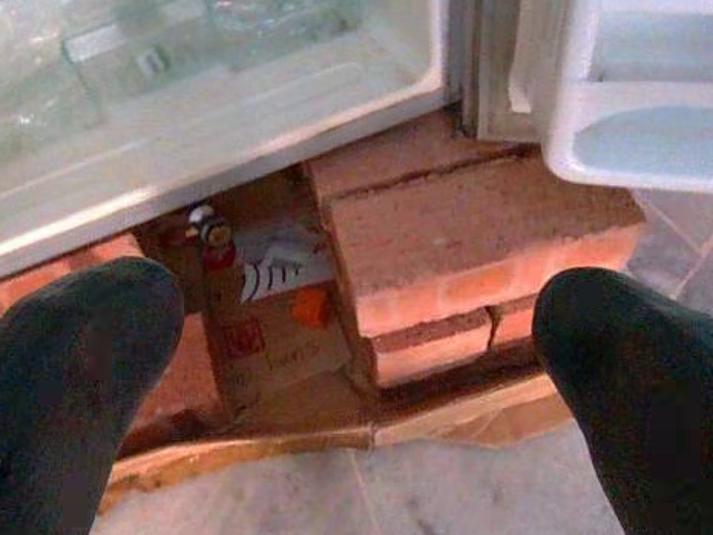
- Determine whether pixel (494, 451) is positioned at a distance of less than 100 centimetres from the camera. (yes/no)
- Yes
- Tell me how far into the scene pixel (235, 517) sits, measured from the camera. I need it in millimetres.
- Around 522 millimetres
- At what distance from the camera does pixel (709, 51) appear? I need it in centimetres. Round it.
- Around 27 centimetres
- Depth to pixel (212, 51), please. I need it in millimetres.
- Around 461 millimetres
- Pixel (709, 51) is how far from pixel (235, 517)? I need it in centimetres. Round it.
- Around 46 centimetres
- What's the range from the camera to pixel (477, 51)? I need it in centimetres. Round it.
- Around 39 centimetres
